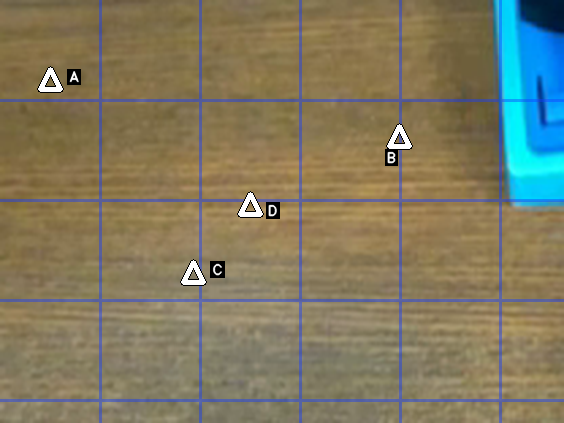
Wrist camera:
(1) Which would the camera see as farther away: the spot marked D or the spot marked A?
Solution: The spot marked A
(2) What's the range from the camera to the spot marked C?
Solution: 8.9 inches
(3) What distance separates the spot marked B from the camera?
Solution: 9.0 inches
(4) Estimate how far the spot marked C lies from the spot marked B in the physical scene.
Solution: 2.5 inches
